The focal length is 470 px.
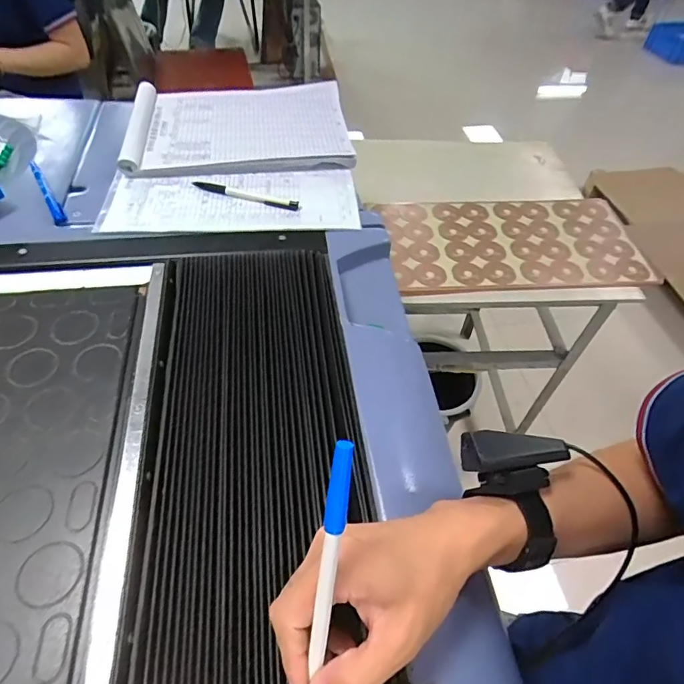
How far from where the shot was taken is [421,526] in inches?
11.79

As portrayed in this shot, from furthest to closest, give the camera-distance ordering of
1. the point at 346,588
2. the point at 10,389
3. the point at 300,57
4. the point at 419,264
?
1. the point at 300,57
2. the point at 419,264
3. the point at 10,389
4. the point at 346,588

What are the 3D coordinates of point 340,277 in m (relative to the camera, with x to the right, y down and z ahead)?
(-0.001, -0.071, 0.519)

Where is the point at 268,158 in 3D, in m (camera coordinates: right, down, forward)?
(-0.095, -0.238, 0.608)

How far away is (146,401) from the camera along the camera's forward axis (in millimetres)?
398

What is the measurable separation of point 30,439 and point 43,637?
14.6cm

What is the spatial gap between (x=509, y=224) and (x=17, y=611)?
0.91 metres

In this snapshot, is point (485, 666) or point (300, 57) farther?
point (300, 57)

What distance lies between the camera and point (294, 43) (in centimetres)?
224.3

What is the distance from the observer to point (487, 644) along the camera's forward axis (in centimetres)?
31.7

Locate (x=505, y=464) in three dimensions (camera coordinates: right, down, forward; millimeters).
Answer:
(110, 83, 317)

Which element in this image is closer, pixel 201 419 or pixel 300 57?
pixel 201 419

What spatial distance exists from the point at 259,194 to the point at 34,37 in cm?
113.8

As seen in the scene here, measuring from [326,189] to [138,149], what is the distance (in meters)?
0.25

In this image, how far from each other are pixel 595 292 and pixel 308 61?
209.0 cm

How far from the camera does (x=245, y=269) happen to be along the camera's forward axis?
0.50 m

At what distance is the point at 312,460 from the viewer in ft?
1.22

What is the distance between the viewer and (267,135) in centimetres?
65.9

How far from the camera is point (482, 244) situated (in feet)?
2.87

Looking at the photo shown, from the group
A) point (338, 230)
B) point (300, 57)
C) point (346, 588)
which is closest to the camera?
point (346, 588)

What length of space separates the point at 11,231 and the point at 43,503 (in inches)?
13.18

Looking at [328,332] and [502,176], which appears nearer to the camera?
[328,332]

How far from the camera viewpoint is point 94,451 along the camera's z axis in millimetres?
371
